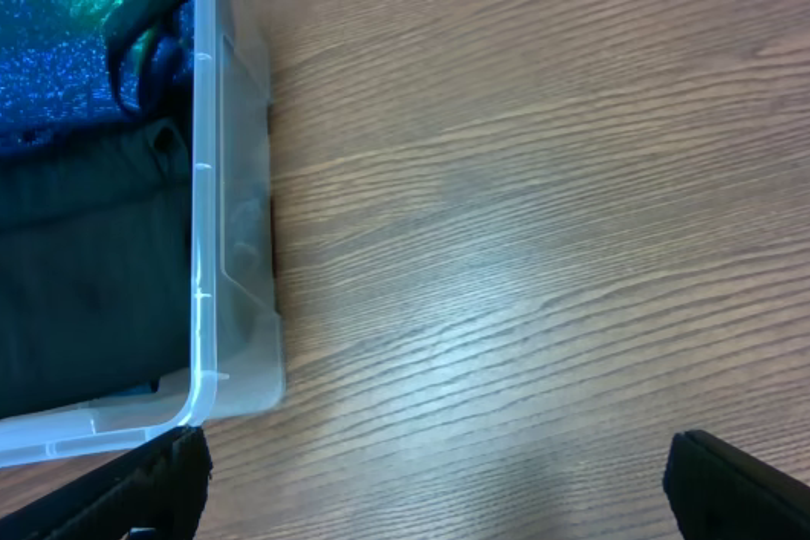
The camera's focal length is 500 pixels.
[INFO] fingertips nearer the long black garment at x=72, y=245 or the container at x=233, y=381: the container
[INFO] end effector aim correction toward the sparkly blue garment at x=32, y=91: left: 10.0 inches; up: 1.9 inches
[INFO] the sparkly blue garment at x=32, y=91 approach-axis distance ahead of gripper: 9.9 inches
